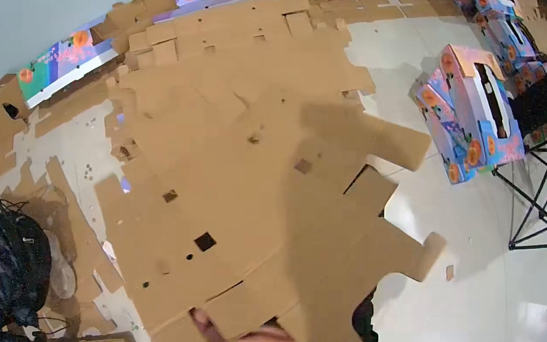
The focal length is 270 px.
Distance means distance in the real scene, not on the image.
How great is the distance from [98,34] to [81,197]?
0.62 meters

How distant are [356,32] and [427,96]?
0.39 metres

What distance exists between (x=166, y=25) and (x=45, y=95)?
0.57 meters

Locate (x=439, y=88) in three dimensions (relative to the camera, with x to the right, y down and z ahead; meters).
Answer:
(0.561, -0.264, 0.732)

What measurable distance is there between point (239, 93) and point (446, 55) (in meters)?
0.71

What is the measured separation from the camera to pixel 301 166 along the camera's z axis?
565 mm

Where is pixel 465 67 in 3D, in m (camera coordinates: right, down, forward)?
(0.612, -0.312, 0.628)

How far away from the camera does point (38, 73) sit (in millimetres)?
685

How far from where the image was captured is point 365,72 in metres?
0.91

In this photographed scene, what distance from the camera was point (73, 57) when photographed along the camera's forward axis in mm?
709

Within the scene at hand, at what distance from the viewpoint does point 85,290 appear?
71.5 centimetres

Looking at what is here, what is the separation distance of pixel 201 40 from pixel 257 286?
81.0 cm

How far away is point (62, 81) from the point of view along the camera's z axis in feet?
2.40

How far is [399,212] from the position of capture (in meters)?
0.83

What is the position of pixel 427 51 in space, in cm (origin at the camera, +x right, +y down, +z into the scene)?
(76.4, -56.4, 104.8)

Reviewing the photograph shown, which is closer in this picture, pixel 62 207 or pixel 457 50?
pixel 457 50

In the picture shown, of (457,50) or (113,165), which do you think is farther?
(113,165)

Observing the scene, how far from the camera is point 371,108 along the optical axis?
0.89 metres

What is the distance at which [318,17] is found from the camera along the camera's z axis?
2.971 ft

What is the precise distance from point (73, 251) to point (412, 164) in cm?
110.8
